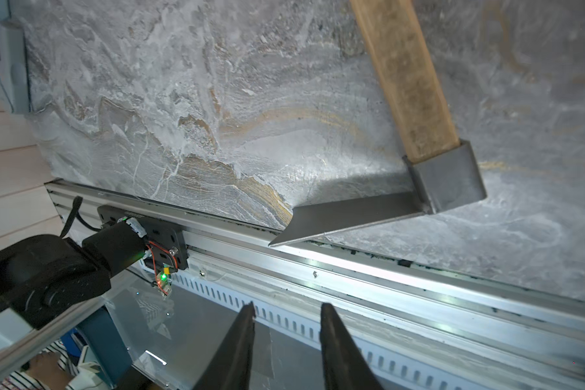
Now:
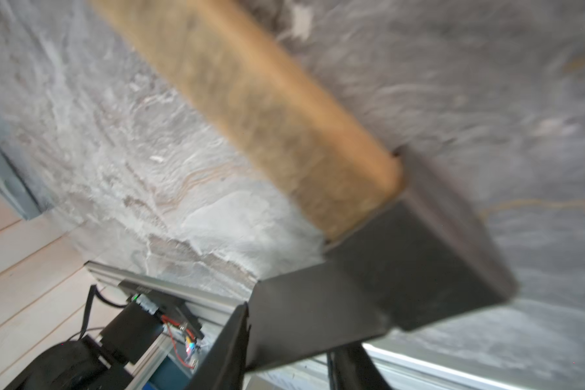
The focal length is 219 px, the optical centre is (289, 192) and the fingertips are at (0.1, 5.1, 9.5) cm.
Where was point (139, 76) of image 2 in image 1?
[273, 34]
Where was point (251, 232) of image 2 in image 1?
[301, 161]
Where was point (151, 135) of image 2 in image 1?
[255, 74]
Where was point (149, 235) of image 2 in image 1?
[188, 155]
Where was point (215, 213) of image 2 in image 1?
[276, 142]
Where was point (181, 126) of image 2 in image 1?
[286, 75]
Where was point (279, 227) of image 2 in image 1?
[326, 159]
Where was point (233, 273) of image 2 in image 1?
[263, 196]
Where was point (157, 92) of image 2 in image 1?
[281, 49]
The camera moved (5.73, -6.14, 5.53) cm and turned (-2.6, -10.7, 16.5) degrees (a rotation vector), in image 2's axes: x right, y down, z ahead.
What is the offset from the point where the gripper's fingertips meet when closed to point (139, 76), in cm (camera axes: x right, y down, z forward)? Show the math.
Match in image 1: (273, 34)
Lens distortion: small
Without the rotation = (273, 34) rotated by (2.6, 10.7, -16.5) degrees = (267, 27)
Disparity in x = 267 − 139 = 128 px
Pixels from centre = 267 − 289 = -22 px
Depth = (focal length × move right − pixels from centre × move ahead) ÷ disparity = (219 × 5.73 − (-22) × 5.53) ÷ 128 = (1254.87 − (-121.66)) ÷ 128 = 1376.53 ÷ 128 = 10.8 cm
Right of the camera ≈ -7.4 cm
Down from the camera ≈ -5.3 cm
Offset = (right, down, depth) − fingertips = (-7.4, -5.3, 10.8) − (0.1, 5.1, 9.5) = (-7.5, -10.4, 1.3) cm
Would closing now pinch that exact spot? no
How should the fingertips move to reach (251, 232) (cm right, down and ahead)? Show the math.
Match in image 1: (301, 161)
Lens distortion: small
Without the rotation = (301, 161) rotated by (2.6, 10.7, -16.5) degrees = (331, 142)
Disparity in y = 142 − 232 = -90 px
Pixels from centre = 142 − 192 = -50 px
Depth = (focal length × move down − pixels from centre × move ahead) ÷ disparity = (219 × (-6.14) − (-50) × 5.53) ÷ (-90) = (-1344.66 − (-276.5)) ÷ (-90) = -1068.16 ÷ (-90) = 11.9 cm
Right of the camera ≈ -2.0 cm
Down from the camera ≈ 2.0 cm
Offset = (right, down, depth) − fingertips = (-2.0, 2.0, 11.9) − (0.1, 5.1, 9.5) = (-2.1, -3.1, 2.4) cm
Would closing now pinch that exact spot? no
